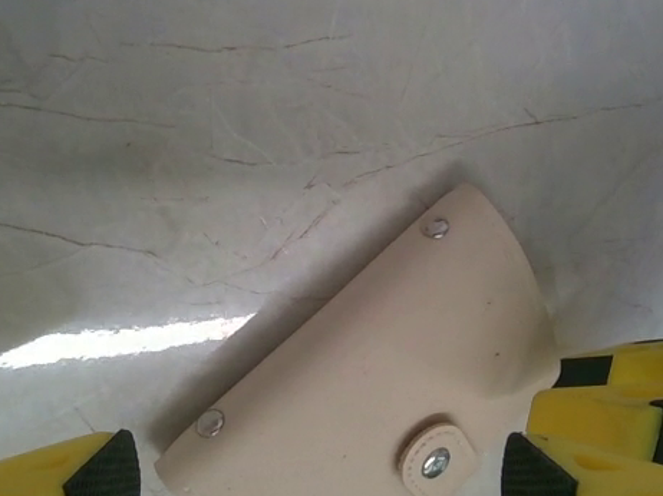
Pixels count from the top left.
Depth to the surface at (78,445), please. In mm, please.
81 mm
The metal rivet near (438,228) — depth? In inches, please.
5.6 in
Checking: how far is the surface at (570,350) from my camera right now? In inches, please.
8.5 in
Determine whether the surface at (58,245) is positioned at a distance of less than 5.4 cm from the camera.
no
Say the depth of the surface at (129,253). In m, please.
0.115 m
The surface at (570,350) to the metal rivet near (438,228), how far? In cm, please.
10.6 cm
